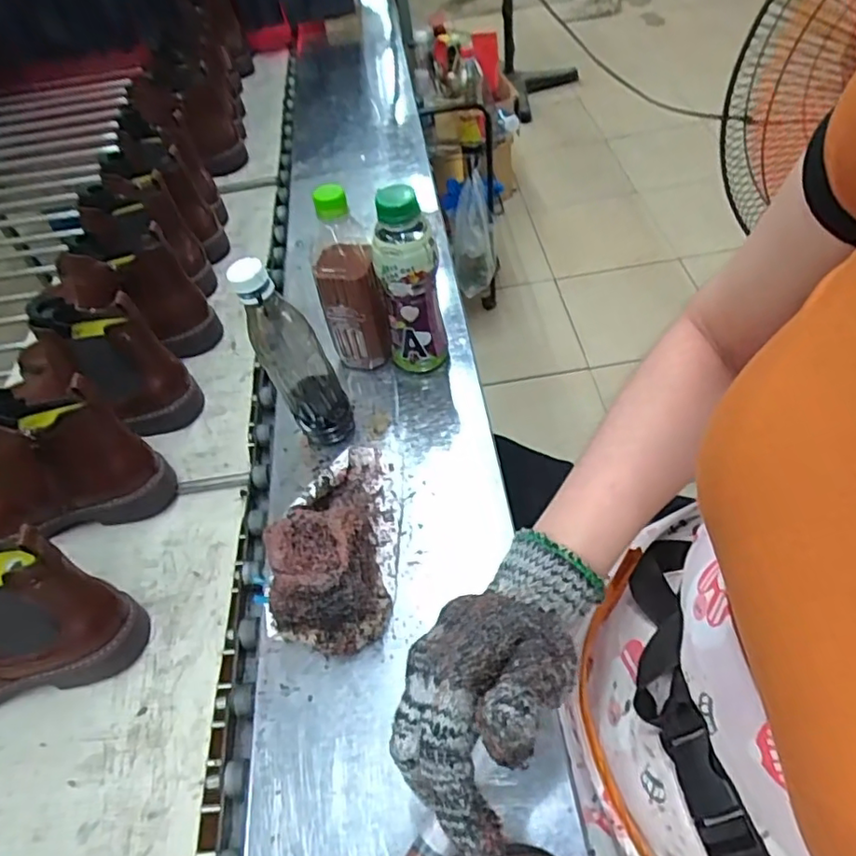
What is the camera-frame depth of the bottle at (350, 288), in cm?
62.0
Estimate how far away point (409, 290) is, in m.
0.577
